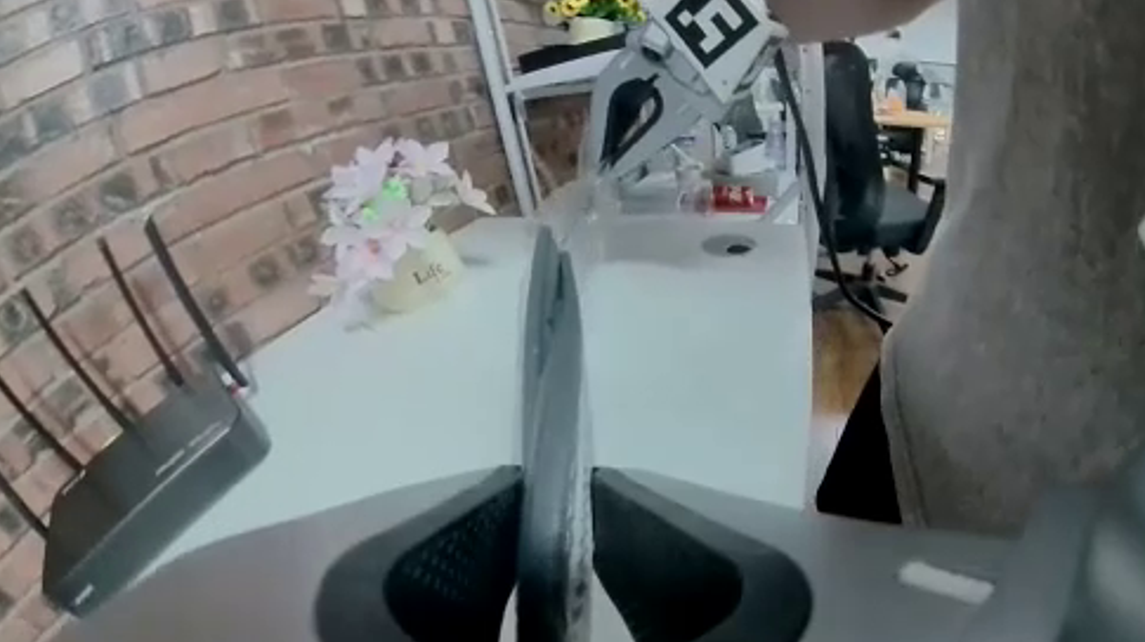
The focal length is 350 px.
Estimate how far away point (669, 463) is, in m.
0.189
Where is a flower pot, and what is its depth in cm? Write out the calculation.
Pixel: (428, 272)
Edge pixels: (389, 309), (453, 246)
Span in the image = √((453 - 389)² + (309 - 246)²) = 90 px
Physical span ≈ 11.4 cm
Depth = focal length × physical span / span in the image = 350 × 11.4 / 90 = 44.3 cm
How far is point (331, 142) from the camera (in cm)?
47.2
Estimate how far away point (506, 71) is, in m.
0.668
